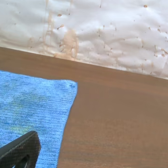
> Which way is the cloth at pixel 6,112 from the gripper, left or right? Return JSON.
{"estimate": "left"}
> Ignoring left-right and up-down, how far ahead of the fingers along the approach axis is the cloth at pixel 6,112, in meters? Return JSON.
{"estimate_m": 0.169}
